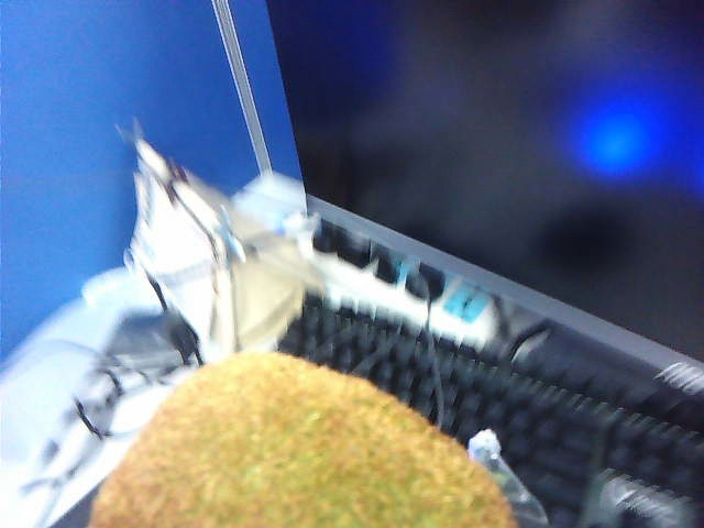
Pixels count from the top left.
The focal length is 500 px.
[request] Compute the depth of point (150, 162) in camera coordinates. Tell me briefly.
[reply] Roughly 52cm from the viewpoint.
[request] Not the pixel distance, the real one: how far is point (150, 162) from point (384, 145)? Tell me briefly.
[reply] It's about 29cm.
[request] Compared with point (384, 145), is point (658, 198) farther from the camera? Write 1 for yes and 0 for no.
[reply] 0
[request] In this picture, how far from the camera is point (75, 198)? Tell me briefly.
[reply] Maybe 52cm.
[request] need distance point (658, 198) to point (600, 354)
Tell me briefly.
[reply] Roughly 22cm.
